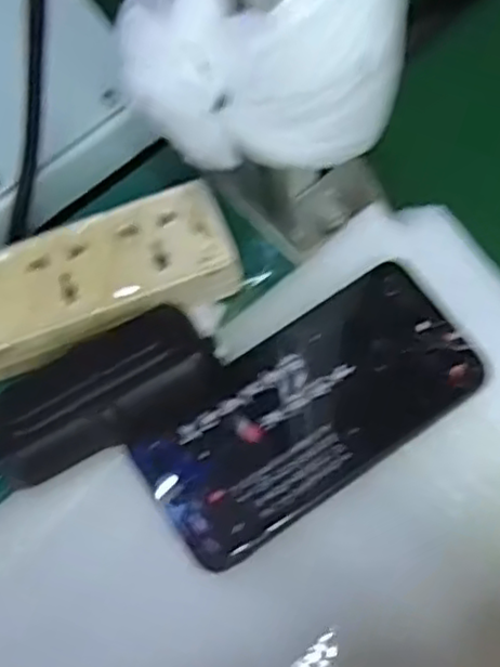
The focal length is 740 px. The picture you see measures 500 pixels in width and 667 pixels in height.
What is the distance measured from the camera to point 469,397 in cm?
32.5

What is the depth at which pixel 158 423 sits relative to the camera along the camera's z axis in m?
0.327

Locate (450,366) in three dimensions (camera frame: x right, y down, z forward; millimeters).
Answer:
(90, 15, 327)

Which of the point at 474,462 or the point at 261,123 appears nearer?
the point at 261,123

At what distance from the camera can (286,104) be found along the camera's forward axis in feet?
0.873

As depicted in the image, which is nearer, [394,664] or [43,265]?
[394,664]

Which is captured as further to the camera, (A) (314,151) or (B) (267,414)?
(B) (267,414)

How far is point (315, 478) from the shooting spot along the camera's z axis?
12.39 inches

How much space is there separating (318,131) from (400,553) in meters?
0.178

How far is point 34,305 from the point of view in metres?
0.349

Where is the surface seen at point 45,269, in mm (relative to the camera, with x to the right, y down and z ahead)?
(-95, -29, 357)

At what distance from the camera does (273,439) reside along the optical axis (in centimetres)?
32.2

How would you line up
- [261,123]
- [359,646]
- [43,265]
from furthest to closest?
[43,265], [359,646], [261,123]

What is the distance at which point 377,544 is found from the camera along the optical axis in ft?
1.034

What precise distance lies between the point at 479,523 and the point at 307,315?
0.399ft

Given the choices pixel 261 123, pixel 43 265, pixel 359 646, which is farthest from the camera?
pixel 43 265

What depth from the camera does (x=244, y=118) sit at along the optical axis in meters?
0.274

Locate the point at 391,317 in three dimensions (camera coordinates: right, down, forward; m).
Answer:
(0.065, -0.007, 0.340)

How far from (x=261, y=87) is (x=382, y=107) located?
0.060 meters

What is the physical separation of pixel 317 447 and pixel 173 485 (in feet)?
0.212

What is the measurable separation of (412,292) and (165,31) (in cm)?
15.4

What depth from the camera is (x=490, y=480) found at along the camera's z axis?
0.315 m

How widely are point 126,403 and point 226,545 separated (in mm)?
75
